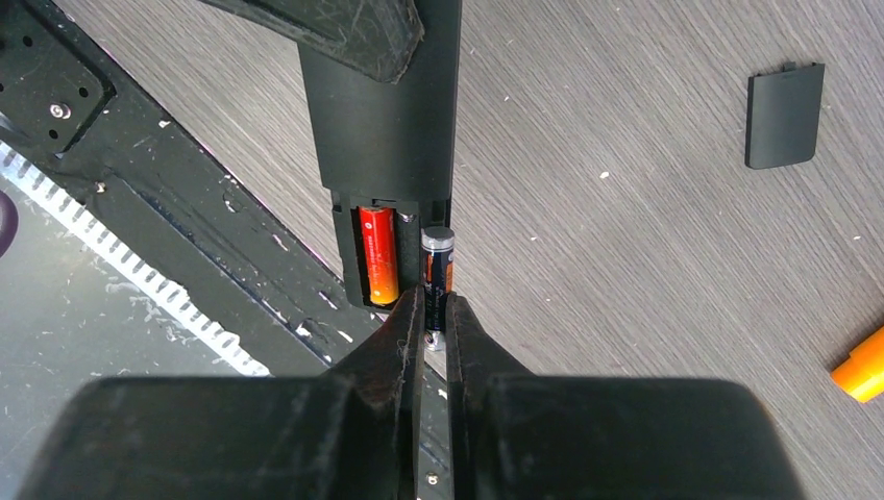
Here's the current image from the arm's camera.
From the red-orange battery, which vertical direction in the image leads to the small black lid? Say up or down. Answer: up
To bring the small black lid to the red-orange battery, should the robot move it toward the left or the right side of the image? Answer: left
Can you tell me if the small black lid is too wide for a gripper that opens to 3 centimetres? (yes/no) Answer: yes
